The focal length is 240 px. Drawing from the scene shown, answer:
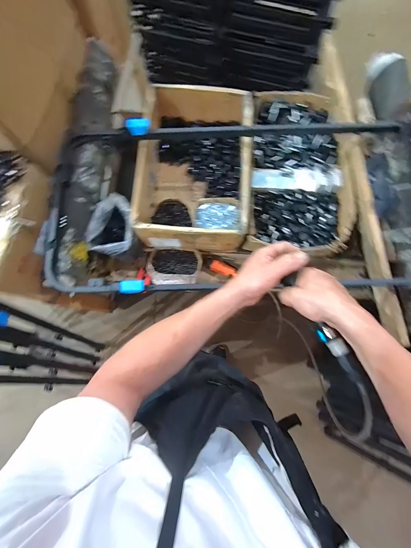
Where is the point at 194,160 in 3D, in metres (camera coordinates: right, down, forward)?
(-0.040, -0.425, 0.884)

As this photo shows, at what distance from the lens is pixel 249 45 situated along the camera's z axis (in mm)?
1307

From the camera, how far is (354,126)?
0.80 m

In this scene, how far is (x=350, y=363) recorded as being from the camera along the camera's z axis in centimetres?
36.2

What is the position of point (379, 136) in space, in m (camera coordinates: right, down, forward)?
(0.563, -0.445, 0.763)

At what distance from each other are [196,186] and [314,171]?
426mm

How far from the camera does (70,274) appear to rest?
0.69 meters

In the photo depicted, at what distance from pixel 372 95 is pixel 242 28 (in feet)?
2.85

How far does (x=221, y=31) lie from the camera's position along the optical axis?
125.8cm

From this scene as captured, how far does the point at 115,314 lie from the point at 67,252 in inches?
33.81

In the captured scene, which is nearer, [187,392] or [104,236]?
[187,392]

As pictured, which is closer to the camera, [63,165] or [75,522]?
[75,522]

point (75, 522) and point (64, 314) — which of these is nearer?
point (75, 522)

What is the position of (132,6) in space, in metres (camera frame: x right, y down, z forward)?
(-0.385, -1.411, 1.243)

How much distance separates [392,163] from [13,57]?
3.510ft

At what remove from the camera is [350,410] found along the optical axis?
4.297 ft

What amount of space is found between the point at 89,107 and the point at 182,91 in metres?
0.32

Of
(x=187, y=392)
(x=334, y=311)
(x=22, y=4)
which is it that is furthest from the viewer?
(x=22, y=4)

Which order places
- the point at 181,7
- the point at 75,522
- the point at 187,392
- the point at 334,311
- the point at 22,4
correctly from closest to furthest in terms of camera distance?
the point at 75,522 < the point at 334,311 < the point at 187,392 < the point at 22,4 < the point at 181,7

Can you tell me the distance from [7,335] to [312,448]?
5.984ft

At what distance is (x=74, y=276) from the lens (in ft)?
2.31

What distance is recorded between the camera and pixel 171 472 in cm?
24.8

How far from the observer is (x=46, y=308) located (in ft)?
4.66
